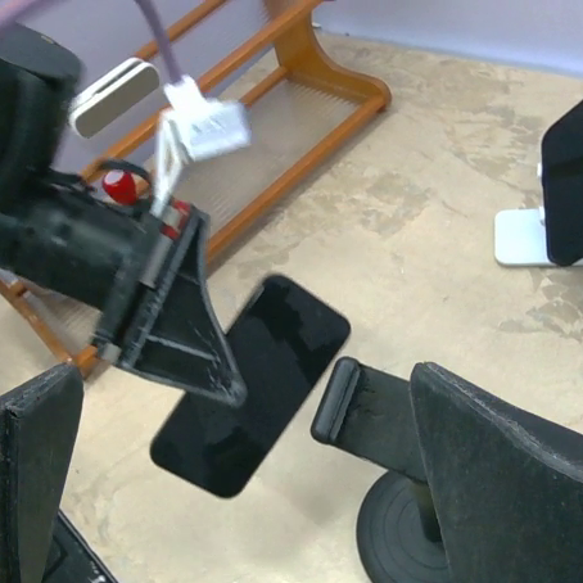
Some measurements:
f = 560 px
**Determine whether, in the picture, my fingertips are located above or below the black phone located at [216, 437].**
above

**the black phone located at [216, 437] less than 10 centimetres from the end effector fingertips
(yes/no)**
no

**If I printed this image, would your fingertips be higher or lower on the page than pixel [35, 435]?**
higher

